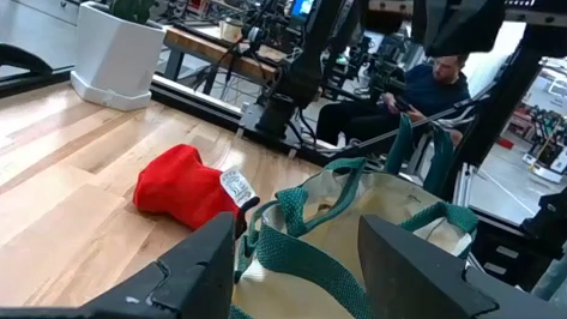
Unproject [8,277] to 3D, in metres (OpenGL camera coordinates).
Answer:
(-0.200, -0.086, -0.267)

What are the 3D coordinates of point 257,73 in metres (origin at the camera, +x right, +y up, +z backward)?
(-0.123, 0.391, -1.783)

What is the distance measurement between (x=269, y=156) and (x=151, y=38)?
28.0 cm

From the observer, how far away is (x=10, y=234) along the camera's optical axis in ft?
0.99

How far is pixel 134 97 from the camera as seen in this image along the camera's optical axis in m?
0.65

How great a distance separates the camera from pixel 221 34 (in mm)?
2040

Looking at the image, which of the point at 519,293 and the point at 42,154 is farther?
the point at 42,154

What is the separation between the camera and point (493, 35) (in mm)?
352

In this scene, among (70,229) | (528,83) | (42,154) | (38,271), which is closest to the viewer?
(38,271)

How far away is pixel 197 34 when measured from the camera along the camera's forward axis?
6.216ft

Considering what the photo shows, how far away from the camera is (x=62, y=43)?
144.56 inches

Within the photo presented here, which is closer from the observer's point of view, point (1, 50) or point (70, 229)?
point (70, 229)

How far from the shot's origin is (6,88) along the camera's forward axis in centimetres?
51.1

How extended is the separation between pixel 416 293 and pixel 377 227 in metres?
0.02

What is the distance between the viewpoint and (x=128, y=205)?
0.40 m

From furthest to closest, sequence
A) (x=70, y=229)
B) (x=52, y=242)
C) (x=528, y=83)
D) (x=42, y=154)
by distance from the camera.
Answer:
(x=528, y=83) > (x=42, y=154) > (x=70, y=229) > (x=52, y=242)

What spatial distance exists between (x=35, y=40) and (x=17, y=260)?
398.6 centimetres

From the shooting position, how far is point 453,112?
746 millimetres

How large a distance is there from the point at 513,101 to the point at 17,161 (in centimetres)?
76.9

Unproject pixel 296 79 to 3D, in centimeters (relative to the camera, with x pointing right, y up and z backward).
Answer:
(2.3, 14.5, -71.4)

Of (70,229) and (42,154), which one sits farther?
(42,154)

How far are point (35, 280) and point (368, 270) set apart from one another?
0.28m

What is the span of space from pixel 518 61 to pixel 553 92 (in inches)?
149.84
